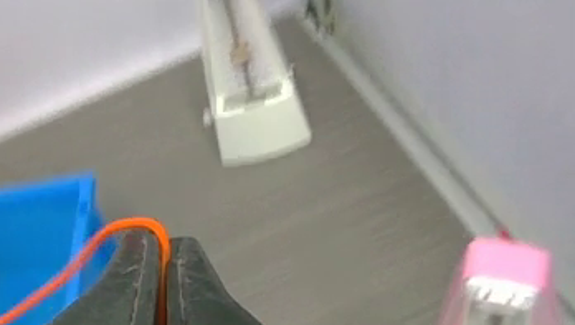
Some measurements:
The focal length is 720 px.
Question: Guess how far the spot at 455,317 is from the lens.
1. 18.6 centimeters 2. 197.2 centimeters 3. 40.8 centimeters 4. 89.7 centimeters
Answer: 3

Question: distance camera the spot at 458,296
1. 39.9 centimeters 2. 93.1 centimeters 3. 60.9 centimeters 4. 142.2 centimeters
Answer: 1

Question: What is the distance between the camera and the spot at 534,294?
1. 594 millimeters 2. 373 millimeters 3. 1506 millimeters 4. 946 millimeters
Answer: 2

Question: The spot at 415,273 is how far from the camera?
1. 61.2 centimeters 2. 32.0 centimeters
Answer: 1

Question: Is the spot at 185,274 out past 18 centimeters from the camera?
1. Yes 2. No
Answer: 2

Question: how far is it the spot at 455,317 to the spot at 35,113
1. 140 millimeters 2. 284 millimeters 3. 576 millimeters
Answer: 3

